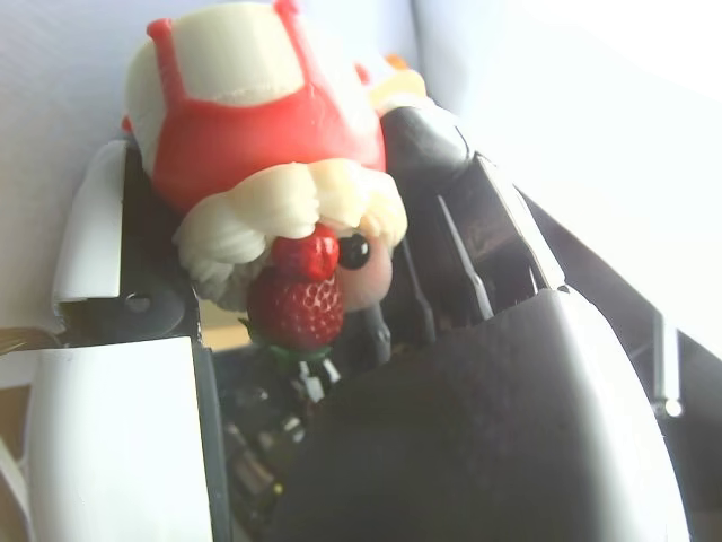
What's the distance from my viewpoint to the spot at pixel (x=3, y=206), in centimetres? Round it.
The estimated depth of the spot at pixel (x=3, y=206) from the camera is 25 cm.
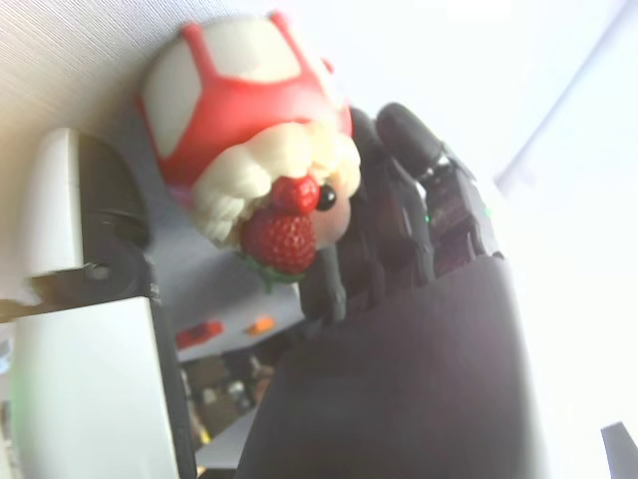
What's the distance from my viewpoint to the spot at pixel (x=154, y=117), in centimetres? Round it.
The estimated depth of the spot at pixel (x=154, y=117) from the camera is 9 cm.
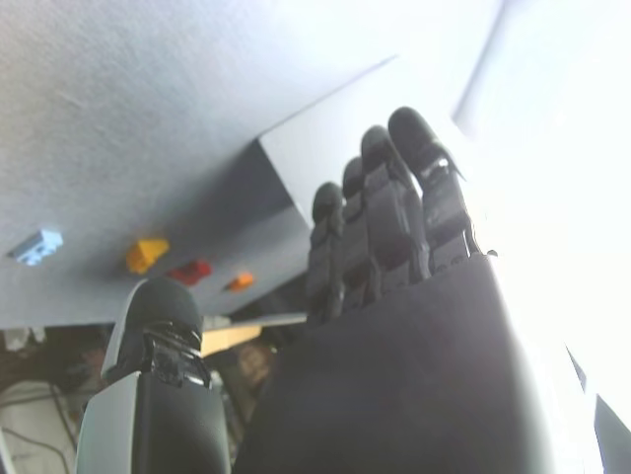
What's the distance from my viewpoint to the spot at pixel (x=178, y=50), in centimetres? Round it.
The estimated depth of the spot at pixel (x=178, y=50) from the camera is 18 cm.
